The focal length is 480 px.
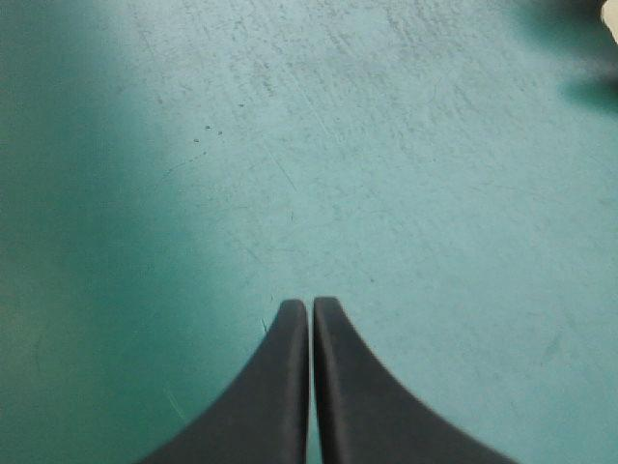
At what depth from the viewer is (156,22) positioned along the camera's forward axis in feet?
1.303

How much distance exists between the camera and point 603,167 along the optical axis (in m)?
0.301

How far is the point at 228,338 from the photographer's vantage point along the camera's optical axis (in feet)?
0.820

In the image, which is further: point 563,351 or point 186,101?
point 186,101

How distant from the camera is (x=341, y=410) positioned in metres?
0.071

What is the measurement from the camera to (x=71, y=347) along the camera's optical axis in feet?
0.824

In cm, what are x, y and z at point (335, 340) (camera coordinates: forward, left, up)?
(9.3, -0.6, -2.6)

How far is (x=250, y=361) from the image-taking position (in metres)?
0.088

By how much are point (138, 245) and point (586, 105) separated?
0.308 m

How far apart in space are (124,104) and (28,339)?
0.172m

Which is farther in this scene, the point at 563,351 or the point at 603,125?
the point at 603,125

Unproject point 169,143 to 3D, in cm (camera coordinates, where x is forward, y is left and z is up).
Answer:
(32.5, 9.2, 4.4)

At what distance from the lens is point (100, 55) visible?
0.377m

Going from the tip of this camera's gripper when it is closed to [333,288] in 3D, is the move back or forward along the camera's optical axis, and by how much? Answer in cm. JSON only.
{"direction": "forward", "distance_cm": 14.3}

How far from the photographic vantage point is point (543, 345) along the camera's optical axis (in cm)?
24.3

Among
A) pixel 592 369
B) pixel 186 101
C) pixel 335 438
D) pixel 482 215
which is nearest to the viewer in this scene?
pixel 335 438

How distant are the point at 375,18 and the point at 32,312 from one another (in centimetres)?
32.0

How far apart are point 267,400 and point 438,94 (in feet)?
1.004

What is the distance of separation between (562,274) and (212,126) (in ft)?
0.771

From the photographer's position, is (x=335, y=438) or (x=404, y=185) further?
(x=404, y=185)

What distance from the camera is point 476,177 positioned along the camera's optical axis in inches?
11.81

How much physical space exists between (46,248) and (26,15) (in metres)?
0.240

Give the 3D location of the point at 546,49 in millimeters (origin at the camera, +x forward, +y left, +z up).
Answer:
(362, -180, 119)

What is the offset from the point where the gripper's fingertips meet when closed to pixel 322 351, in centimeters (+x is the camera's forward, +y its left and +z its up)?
(-2.8, -0.2, 0.4)

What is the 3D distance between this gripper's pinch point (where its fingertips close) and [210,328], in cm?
14.7

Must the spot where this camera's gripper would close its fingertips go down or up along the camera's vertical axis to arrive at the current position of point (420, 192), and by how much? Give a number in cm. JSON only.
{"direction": "up", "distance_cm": 4.1}

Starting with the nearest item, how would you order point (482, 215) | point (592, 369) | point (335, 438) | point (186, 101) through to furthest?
point (335, 438)
point (592, 369)
point (482, 215)
point (186, 101)
